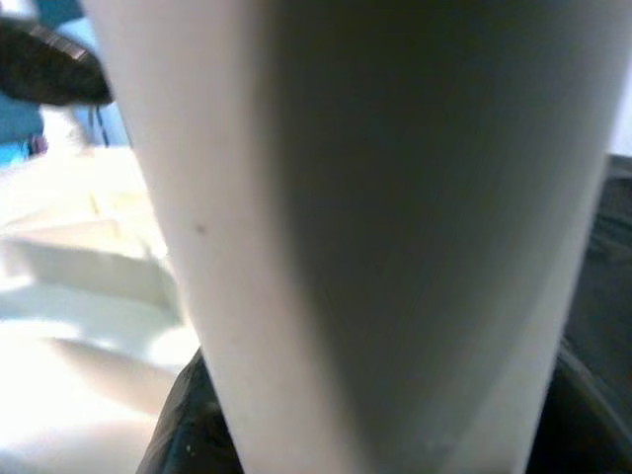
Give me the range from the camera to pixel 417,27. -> 3.8 cm
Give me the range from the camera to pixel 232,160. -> 4.6 cm
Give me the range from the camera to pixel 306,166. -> 4.4 cm
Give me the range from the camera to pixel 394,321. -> 5.0 cm
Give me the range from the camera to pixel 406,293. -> 4.9 cm
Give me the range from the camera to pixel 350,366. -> 5.3 cm
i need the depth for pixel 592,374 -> 6.2 cm
